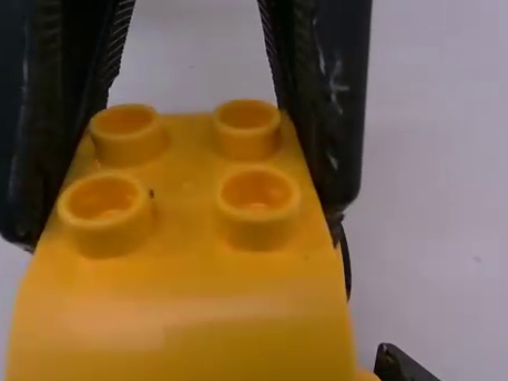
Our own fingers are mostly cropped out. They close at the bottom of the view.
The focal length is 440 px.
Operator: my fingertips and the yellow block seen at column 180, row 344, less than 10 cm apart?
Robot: Yes
